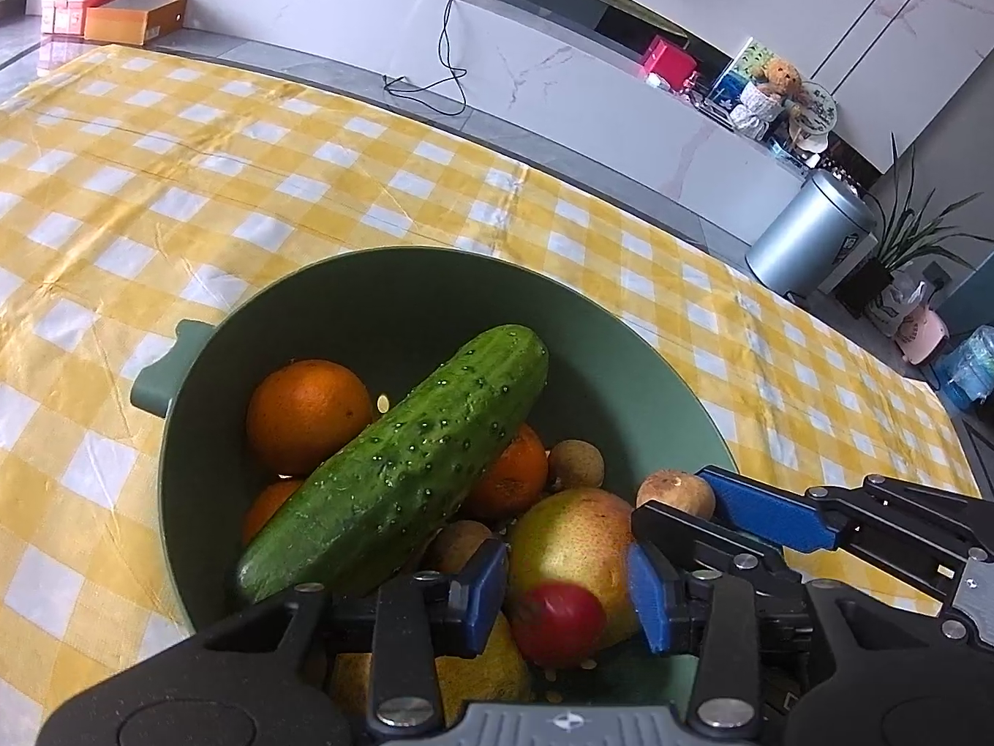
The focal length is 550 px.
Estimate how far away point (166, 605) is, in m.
0.150
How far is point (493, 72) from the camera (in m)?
1.329
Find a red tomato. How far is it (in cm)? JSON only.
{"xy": [558, 619], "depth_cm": 16.8}
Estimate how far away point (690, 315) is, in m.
0.428
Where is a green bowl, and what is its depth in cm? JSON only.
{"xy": [383, 312], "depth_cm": 20.3}
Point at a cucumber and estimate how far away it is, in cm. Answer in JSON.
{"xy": [371, 504], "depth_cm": 13.9}
